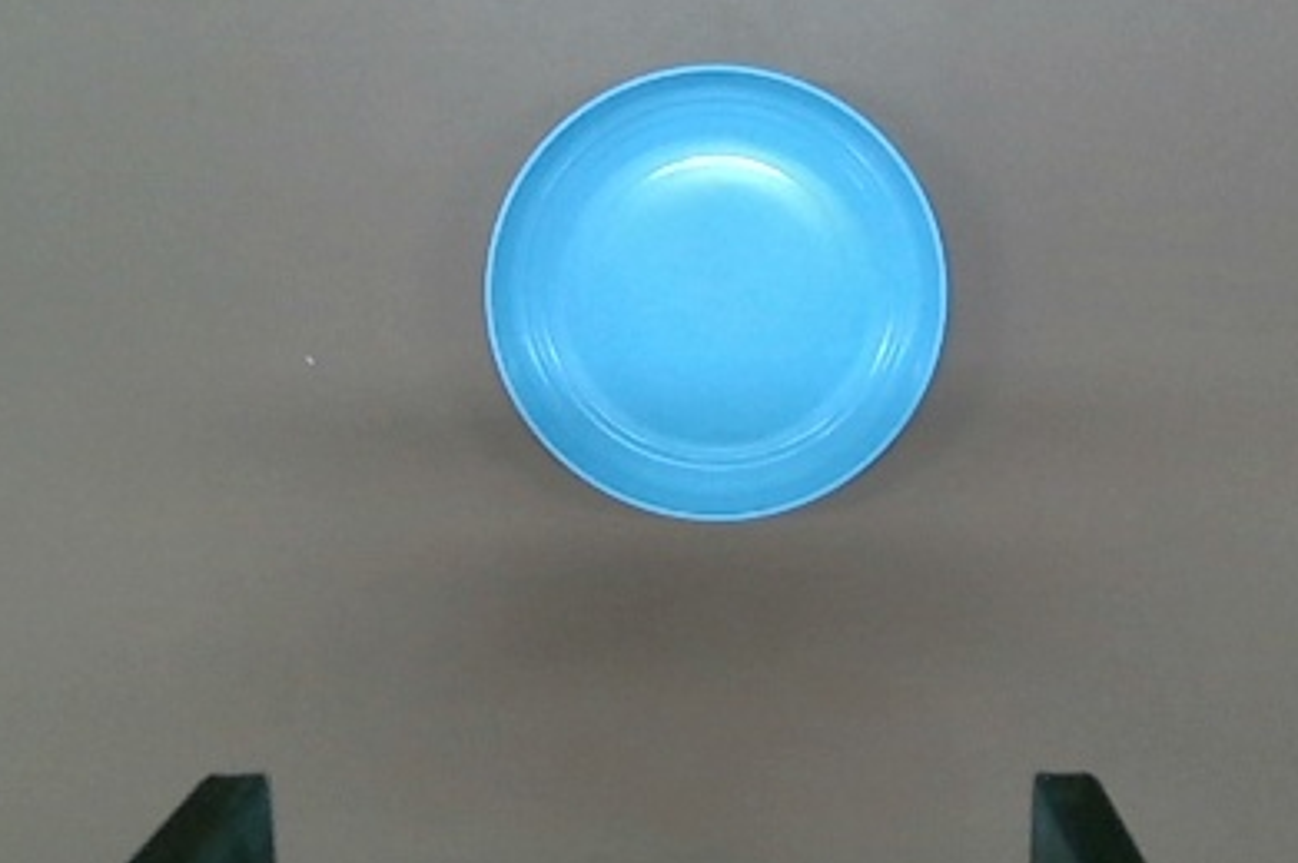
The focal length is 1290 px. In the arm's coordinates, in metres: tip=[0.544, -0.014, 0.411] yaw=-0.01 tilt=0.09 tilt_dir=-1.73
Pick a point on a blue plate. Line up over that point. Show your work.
Blue plate: pixel (715, 293)
Spot straight below the gripper: (726, 293)
Error right in the picture ≈ -0.005 m
Error up in the picture ≈ 0.000 m
Picture right, in the arm's axes = (cos(yaw), sin(yaw)) = (cos(-0.01), sin(-0.01)) = (1.000, -0.010)
Picture up, in the arm's axes = (-sin(yaw), cos(yaw)) = (0.010, 1.000)
Move = error right · picture right + error up · picture up = -0.005 · (1.000, -0.010) + 0.000 · (0.010, 1.000) = (-0.005, 0.000) m
Goal = tip + move = (0.544, -0.014) + (-0.005, 0.000) = (0.539, -0.014) m
Length of the move = √((-0.005)² + 0.000²) = 0.005 m
Already lined up (within 0.02 m)? 0.005 < 0.02, so yes
